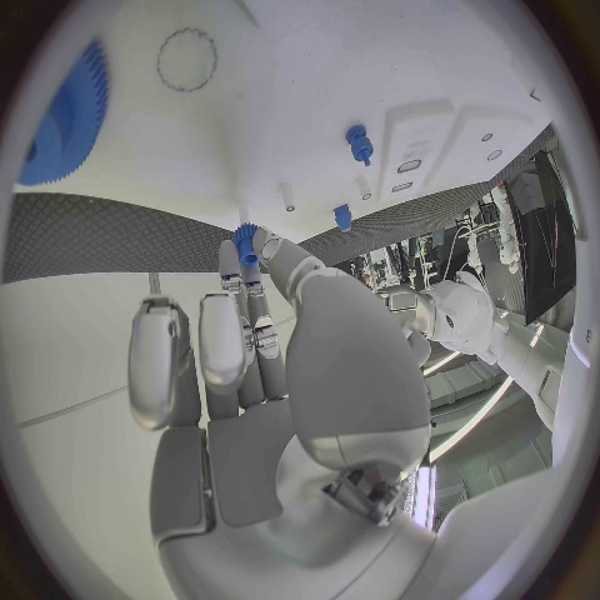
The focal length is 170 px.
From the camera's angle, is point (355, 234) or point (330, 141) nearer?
point (330, 141)

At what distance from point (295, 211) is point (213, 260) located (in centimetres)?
15.2

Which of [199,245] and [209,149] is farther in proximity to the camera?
[199,245]

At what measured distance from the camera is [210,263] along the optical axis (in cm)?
25.5

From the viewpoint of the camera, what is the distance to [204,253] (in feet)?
0.699

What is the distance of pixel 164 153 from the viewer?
62mm

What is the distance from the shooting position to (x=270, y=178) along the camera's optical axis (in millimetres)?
118

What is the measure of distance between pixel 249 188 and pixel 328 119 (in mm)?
73

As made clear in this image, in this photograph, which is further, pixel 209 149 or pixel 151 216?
pixel 151 216

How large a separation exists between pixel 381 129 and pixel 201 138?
4.55 inches

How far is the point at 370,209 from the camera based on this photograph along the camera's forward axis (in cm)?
21.8

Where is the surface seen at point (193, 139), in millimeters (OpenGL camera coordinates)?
(-54, 69, -64)

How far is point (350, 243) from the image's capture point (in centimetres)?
39.8

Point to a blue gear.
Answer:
(69,113)

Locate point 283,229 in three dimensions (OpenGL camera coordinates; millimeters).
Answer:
(-16, 76, -217)

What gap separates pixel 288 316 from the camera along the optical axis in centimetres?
120.6

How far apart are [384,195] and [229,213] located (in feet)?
0.575

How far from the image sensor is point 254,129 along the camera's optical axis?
0.242 ft
